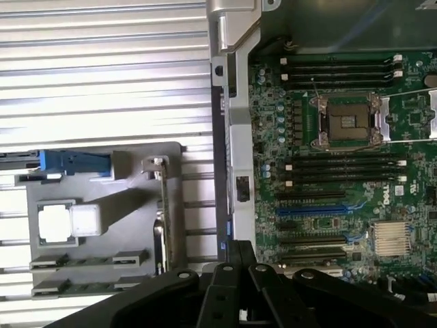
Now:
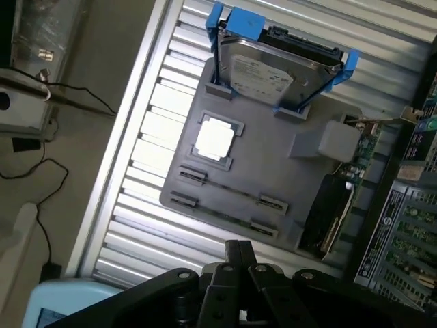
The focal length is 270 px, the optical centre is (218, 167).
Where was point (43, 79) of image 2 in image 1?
out of view
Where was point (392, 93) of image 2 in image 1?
[199, 114]
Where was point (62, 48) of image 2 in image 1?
out of view
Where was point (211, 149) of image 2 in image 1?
[55, 234]
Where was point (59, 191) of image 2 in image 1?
hidden
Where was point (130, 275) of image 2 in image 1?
out of view
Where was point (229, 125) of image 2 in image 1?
[63, 206]
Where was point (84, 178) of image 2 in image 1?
hidden
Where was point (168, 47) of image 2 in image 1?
out of view
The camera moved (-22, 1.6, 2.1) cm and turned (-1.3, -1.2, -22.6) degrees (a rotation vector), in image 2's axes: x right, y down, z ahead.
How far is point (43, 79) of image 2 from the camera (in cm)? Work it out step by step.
Match in image 1: out of view, so can't triangulate
Estimated depth: about 45.4 cm
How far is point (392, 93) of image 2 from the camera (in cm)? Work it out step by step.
Match in image 1: (199, 114)
Lens distortion: small
Corrected for the turn = (199, 114) rotated by (1.3, 1.2, 22.6) degrees = (228, 106)
Disparity in x = 228 - 392 = -164 px
Pixels from centre = 228 - 218 = 10 px
Depth = (focal length * move right - pixels from centre * move ahead) / disparity = (270 * (-22) - 10 * 2.1) / (-164) = (-5940 - 21) / (-164) = -5961 / (-164) = 36.3 cm
